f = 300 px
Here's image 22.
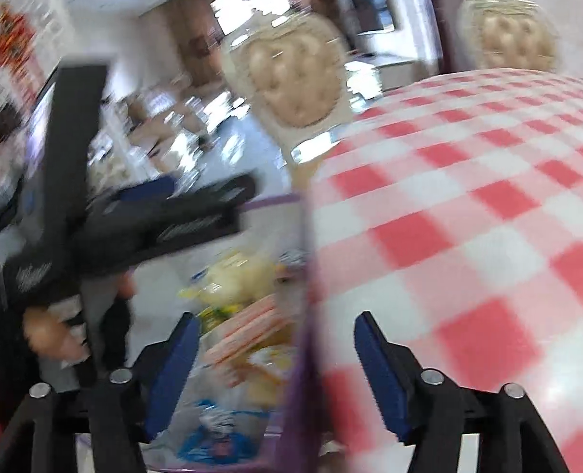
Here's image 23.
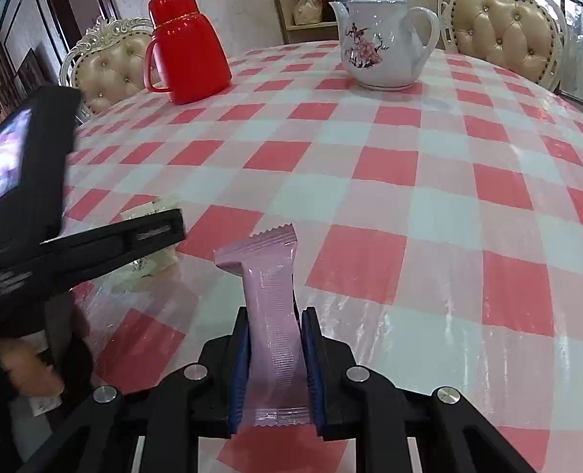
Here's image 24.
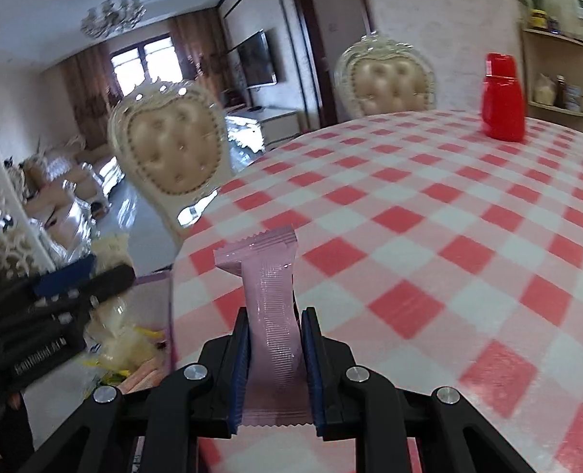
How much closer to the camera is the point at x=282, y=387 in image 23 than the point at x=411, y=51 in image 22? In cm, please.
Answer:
240.4
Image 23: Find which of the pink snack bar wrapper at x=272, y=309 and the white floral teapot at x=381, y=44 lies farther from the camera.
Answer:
white floral teapot
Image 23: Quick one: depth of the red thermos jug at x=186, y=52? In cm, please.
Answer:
43.5
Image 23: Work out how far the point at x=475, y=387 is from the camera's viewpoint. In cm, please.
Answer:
11.5
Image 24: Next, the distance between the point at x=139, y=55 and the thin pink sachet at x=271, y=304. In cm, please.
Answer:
567.7
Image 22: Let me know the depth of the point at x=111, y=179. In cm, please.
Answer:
160.6
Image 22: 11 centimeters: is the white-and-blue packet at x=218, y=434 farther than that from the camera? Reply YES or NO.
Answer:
YES
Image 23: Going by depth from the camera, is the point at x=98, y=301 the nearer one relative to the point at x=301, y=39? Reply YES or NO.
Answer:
YES
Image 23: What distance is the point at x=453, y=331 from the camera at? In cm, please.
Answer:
14.0
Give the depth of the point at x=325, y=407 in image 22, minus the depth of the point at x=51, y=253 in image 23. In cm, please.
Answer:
6.3
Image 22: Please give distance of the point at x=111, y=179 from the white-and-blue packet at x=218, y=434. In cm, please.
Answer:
184.2
